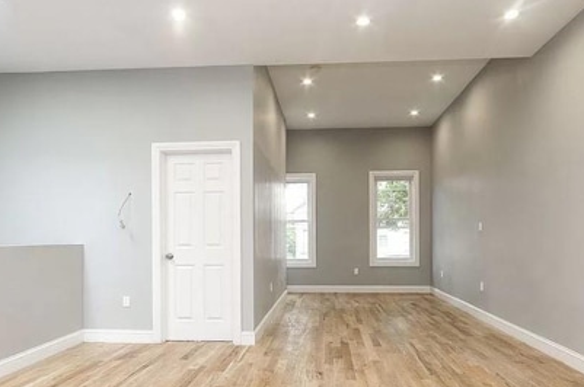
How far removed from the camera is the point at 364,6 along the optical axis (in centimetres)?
190

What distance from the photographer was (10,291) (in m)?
3.39

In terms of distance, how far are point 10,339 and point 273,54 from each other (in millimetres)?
3158

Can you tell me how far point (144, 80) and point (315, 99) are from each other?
8.67 ft

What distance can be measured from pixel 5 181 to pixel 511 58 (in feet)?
17.3

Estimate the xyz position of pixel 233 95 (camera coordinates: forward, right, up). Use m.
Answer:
(4.27, -0.55, 0.94)

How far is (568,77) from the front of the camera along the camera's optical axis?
3221 mm

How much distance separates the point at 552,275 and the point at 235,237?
290 cm

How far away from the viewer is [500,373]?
2.89m

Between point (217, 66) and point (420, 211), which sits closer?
point (217, 66)

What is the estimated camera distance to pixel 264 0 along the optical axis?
9.09 ft

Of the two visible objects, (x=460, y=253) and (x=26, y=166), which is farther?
(x=460, y=253)

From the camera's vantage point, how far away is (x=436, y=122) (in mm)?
7458

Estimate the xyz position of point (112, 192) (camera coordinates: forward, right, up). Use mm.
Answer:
(4340, -1778, -17)

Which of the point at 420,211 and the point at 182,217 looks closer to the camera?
the point at 182,217

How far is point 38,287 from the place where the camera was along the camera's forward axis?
370 centimetres

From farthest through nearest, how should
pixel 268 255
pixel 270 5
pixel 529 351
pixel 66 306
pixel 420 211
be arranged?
pixel 420 211, pixel 268 255, pixel 66 306, pixel 529 351, pixel 270 5

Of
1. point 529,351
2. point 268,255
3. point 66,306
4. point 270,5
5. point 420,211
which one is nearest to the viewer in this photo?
point 270,5

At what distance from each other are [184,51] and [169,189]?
135 centimetres

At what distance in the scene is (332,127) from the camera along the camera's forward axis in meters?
7.99

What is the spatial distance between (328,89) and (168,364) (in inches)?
160

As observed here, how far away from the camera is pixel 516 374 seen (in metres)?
2.85

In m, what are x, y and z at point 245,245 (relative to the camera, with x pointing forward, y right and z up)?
(4.12, -0.45, -0.53)
